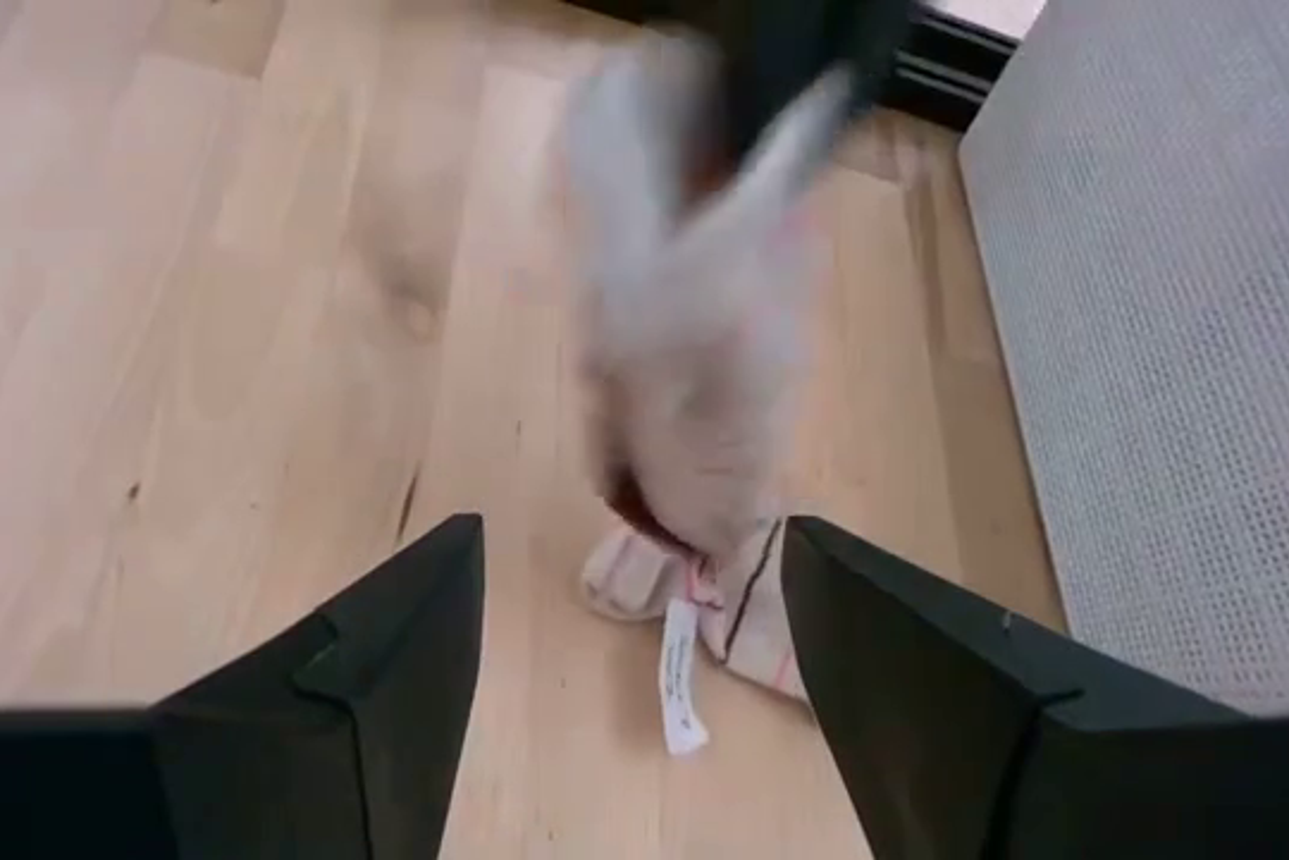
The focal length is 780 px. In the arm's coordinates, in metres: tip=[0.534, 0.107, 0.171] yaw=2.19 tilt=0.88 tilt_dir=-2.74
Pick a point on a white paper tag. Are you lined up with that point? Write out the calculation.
White paper tag: pixel (679, 634)
Going straight down, the gripper lands at: (460, 721)
Error right in the image ≈ 0.078 m
Error up in the image ≈ 0.033 m
Image right, in the arm's axes = (cos(yaw), sin(yaw)) = (cos(2.19), sin(2.19)) = (-0.580, 0.814)
Image up, in the arm's axes = (-sin(yaw), cos(yaw)) = (-0.814, -0.580)
Move = error right · image right + error up · image up = 0.078 · (-0.580, 0.814) + 0.033 · (-0.814, -0.580) = (-0.072, 0.044) m
New position = tip + move = (0.534, 0.107) + (-0.072, 0.044) = (0.462, 0.151) m
Length of the move = √((-0.072)² + 0.044²) = 0.084 m
Lined up (within 0.02 m)? 0.084 ≥ 0.02, so no
